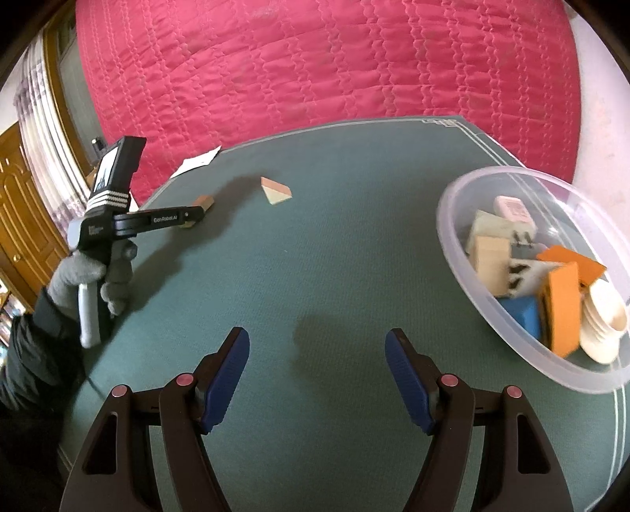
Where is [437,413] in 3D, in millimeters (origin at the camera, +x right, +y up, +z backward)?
(38, -45, -59)

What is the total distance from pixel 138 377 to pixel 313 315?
0.537 feet

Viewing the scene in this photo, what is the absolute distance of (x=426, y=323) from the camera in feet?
0.449

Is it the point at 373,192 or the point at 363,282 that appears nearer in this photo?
the point at 363,282

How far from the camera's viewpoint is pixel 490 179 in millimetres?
177

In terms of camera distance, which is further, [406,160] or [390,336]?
[406,160]

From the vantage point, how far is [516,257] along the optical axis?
146 mm

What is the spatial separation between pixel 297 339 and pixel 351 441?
0.073m

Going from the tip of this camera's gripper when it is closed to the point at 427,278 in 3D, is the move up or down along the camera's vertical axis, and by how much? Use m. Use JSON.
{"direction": "up", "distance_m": 0.028}

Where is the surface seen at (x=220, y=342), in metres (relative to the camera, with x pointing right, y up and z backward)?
(-0.070, -0.056, -0.164)

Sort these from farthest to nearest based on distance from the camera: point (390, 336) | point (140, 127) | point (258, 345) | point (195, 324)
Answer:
point (140, 127) > point (195, 324) > point (258, 345) > point (390, 336)

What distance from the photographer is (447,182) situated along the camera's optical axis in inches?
9.33

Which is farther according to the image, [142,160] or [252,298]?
[142,160]

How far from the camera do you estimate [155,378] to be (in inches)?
5.91

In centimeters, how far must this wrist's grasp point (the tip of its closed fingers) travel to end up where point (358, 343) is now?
2.9

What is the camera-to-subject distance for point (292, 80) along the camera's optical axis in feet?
1.557

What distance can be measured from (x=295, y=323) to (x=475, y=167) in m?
0.294

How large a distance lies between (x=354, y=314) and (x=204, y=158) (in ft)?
2.053

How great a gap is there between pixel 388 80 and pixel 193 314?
2.013ft

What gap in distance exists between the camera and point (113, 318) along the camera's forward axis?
0.698 ft

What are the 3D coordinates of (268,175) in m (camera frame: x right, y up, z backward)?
(-0.074, 0.144, -0.357)

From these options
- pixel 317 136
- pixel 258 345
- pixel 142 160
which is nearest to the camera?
pixel 258 345

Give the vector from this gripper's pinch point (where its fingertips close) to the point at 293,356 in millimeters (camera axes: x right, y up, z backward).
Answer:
(-15, -19, -15)

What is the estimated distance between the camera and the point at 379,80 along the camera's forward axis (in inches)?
17.42

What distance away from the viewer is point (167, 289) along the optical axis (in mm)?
224

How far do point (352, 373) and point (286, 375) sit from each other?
4.0cm

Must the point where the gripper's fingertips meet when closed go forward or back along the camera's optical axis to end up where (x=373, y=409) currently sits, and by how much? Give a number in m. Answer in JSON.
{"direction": "back", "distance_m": 0.019}
